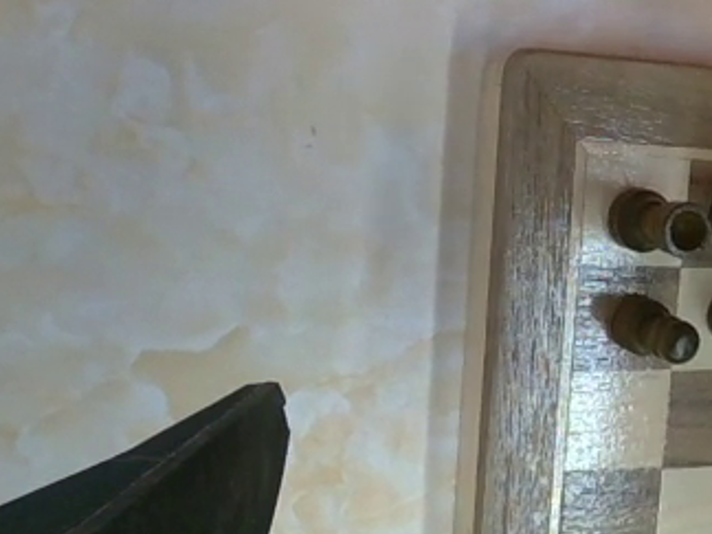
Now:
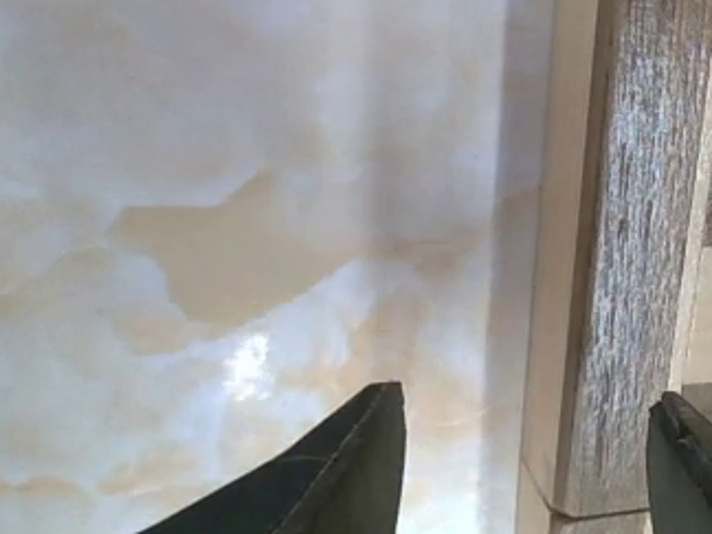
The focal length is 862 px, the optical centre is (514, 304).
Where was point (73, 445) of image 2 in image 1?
hidden
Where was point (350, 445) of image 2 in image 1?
on the gripper
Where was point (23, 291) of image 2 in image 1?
[68, 409]
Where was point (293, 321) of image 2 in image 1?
hidden
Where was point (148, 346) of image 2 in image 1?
hidden
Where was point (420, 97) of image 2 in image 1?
[348, 277]
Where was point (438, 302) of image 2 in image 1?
[361, 421]
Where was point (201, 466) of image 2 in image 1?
out of view
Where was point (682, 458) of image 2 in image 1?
on the gripper
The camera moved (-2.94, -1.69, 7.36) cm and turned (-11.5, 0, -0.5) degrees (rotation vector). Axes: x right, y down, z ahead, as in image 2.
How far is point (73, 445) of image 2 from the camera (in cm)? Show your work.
Match in image 1: hidden, so can't triangulate
Estimated depth ≈ 17.5 cm
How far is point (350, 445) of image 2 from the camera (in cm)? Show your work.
Match in image 1: it moves with the camera, so can't triangulate
Estimated depth ≈ 11.3 cm
